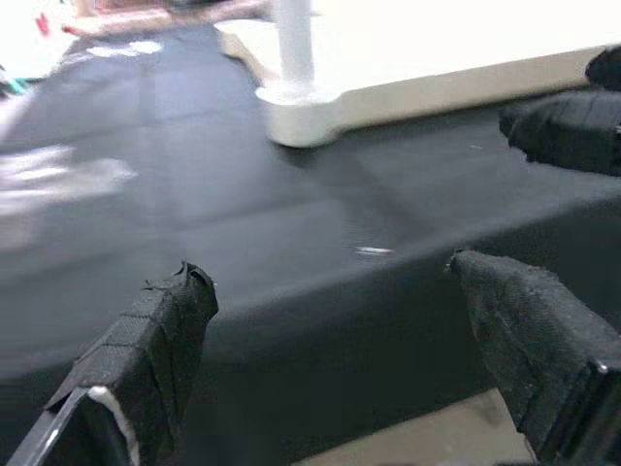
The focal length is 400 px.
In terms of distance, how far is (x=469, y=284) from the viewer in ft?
0.322

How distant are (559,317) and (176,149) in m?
0.321

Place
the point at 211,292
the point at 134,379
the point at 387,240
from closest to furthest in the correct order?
the point at 134,379 → the point at 211,292 → the point at 387,240

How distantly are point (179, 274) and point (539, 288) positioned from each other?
0.078 meters

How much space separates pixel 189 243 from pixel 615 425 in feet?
0.689

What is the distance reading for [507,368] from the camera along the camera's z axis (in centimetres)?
8.0

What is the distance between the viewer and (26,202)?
10.92 inches

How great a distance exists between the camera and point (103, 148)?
34.2cm

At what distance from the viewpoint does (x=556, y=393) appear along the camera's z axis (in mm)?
66

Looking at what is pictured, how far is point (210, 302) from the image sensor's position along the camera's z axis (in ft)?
0.342

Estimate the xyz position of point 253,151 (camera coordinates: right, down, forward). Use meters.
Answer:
(-0.046, -0.064, 0.321)

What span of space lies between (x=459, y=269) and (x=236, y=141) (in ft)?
0.884

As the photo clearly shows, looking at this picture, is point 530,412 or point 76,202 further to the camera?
point 76,202

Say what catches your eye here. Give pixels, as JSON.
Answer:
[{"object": "desk", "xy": [195, 195]}]

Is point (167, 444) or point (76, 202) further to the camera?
point (76, 202)

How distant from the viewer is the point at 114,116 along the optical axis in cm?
40.5

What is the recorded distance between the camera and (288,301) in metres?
0.195

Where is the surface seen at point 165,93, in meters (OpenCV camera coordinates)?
(-0.166, -0.158, 0.453)
